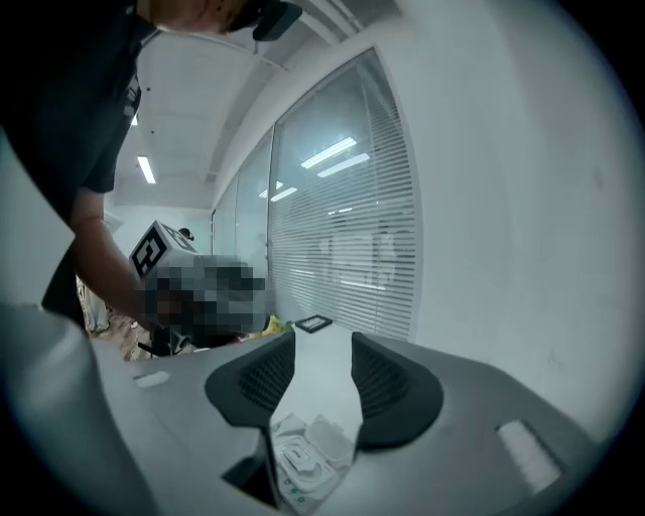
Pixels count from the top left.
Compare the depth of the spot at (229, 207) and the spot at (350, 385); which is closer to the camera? spot at (350, 385)
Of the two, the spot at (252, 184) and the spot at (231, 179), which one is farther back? spot at (231, 179)
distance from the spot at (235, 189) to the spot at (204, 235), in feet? 10.3
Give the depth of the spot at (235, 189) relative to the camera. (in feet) 7.0
